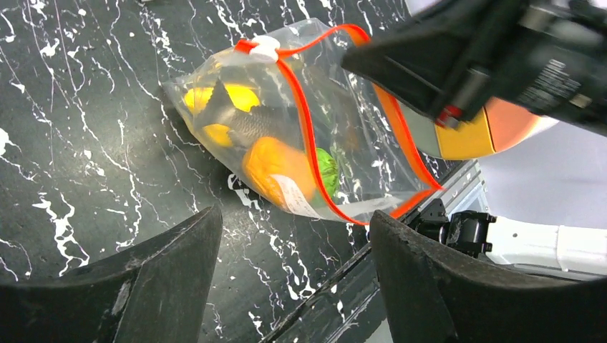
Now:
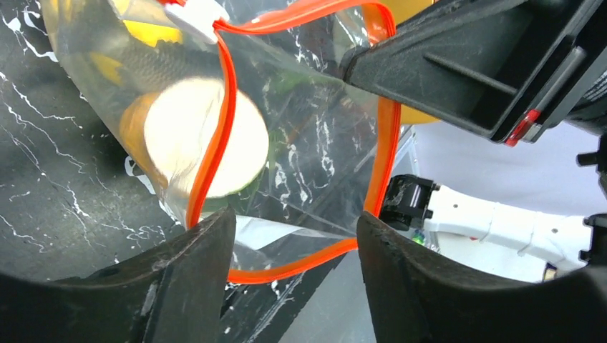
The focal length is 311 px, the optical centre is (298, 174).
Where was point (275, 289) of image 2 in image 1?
[340, 311]
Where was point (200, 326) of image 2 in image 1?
on the gripper
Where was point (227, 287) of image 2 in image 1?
[298, 297]
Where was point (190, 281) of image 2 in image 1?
on the gripper
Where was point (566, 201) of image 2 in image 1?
out of view
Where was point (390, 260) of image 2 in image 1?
on the gripper
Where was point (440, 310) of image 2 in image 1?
on the gripper
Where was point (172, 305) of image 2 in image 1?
on the gripper
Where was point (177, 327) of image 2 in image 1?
on the gripper
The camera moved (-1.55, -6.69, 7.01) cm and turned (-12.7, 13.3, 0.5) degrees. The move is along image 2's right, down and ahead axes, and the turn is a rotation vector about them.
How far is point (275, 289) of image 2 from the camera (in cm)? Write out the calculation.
Same point in image 1: (340, 311)
Lens distortion: small
Without the rotation = (340, 311) rotated by (12.7, -13.3, -0.5) degrees = (268, 234)
Shift in y = 234 - 289 = -55 px
Pixels from centre = 234 - 174 = 60 px
Depth = (focal length × move down - pixels from centre × move ahead) / shift = (311 × (-6.69) - 60 × 7.01) / (-55) = (-2080.59 - 420.6) / (-55) = -2501.19 / (-55) = 45.5 cm
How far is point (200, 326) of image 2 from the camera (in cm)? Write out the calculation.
Same point in image 1: it moves with the camera, so can't triangulate
Depth by eye ≈ 10.3 cm
